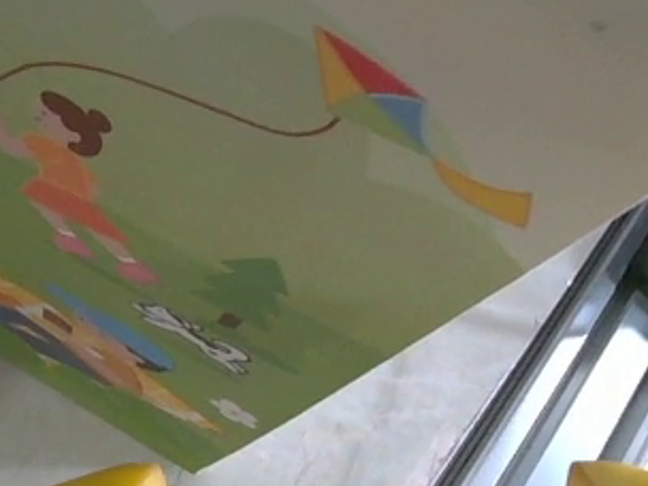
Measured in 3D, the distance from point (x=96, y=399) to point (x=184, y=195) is 0.171 m.
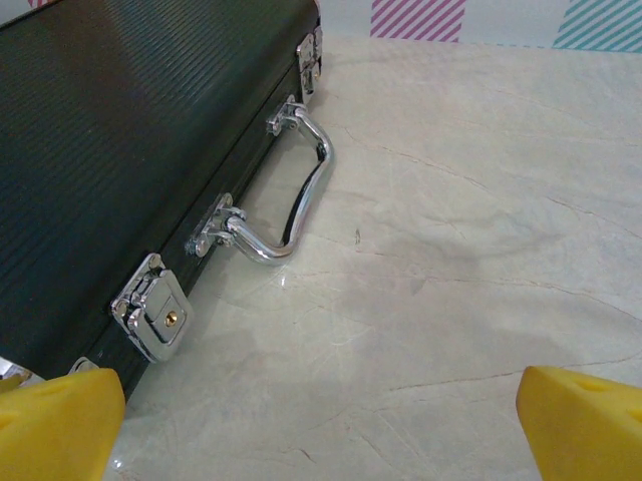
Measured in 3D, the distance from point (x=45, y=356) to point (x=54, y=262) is 0.028 m.
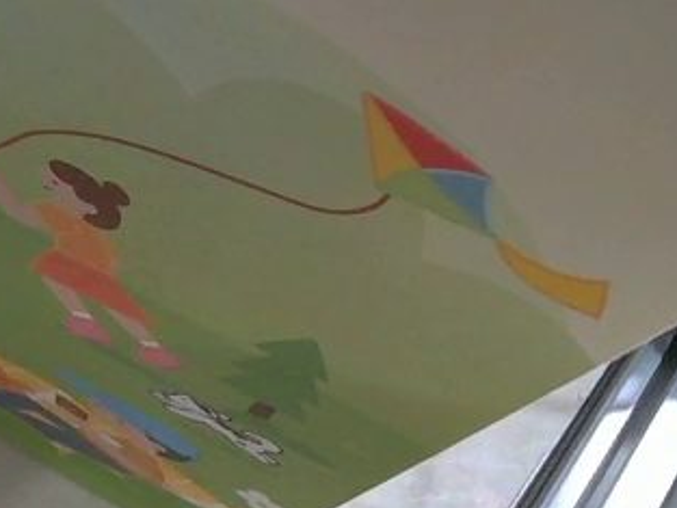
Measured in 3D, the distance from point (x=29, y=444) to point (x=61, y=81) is 0.193 m.
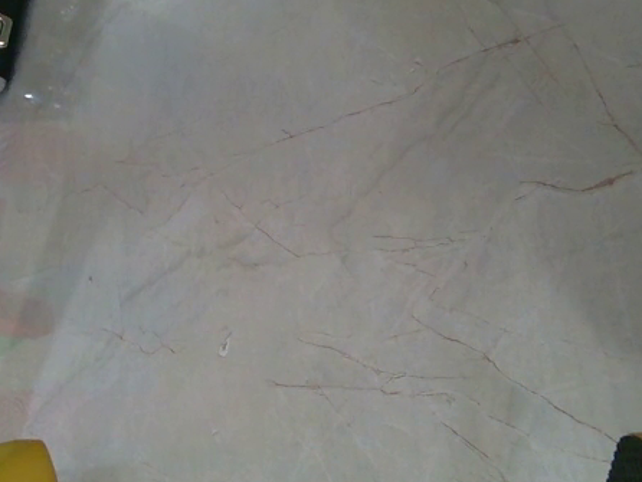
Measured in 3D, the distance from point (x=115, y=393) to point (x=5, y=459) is 0.227 m.
